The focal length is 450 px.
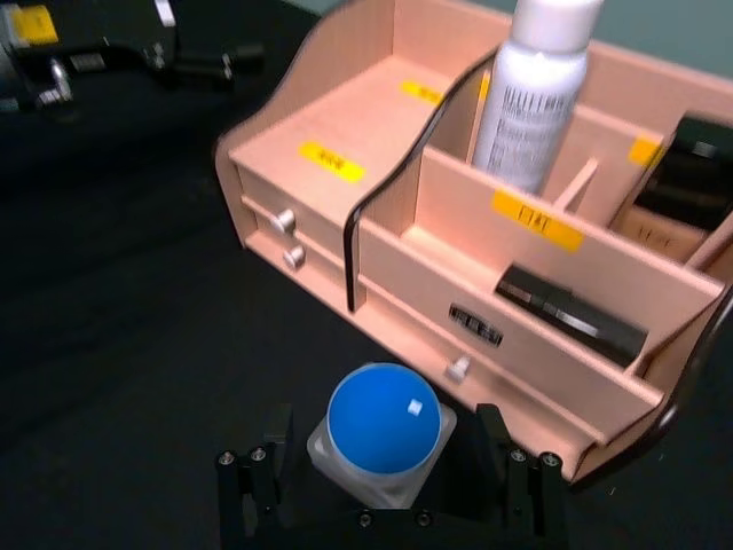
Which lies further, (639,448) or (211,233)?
(211,233)

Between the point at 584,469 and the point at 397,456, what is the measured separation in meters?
0.10

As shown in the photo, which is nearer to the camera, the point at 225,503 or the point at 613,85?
the point at 225,503

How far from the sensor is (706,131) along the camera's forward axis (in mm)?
195

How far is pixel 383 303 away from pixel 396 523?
0.628ft

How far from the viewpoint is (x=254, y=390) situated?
11.01 inches

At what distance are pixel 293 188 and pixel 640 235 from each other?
0.19 meters

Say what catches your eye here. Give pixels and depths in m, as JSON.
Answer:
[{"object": "jar", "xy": [383, 431], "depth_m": 0.208}]

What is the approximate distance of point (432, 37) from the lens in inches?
13.19

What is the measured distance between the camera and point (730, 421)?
0.863 feet

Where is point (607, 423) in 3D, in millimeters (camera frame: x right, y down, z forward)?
(112, 68, 205)

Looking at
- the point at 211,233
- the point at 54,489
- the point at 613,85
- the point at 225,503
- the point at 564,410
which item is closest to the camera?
the point at 225,503

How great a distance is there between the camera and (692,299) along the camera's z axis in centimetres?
20.1

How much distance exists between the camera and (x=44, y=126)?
0.46m

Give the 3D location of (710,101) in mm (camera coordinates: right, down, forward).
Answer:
(190, -95, 245)

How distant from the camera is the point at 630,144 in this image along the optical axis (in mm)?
237

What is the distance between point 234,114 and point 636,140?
37.8cm

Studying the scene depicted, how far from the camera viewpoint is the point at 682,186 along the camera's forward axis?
0.670 feet
